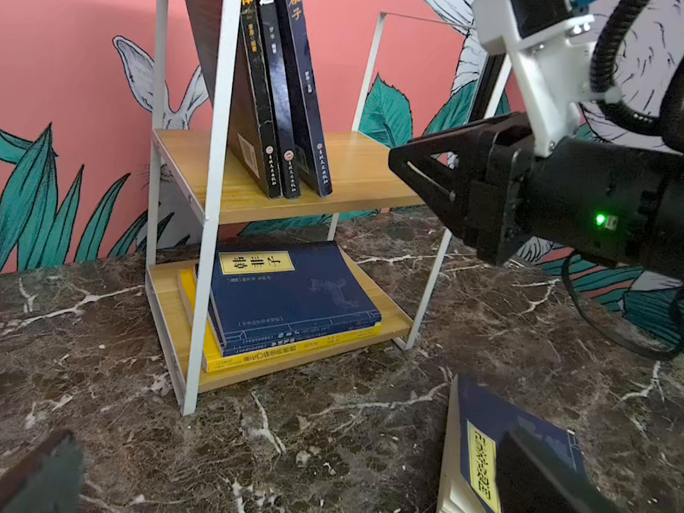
Would the black book @ 303,92 need a longer hook than the blue book @ 290,294 to pull it in to the camera?
no
Suppose the yellow book @ 215,363 gets flicked horizontally so it leaves the picture as soon as possible. Does it go right or left?
left
If one arm comes in from the left edge of the photo and another from the right, which arm is nearer to the yellow book @ 215,363, left or right?
left
If someone denied that the blue book @ 290,294 is nearer the camera than the black book @ 303,92, would they be right or wrong?
right
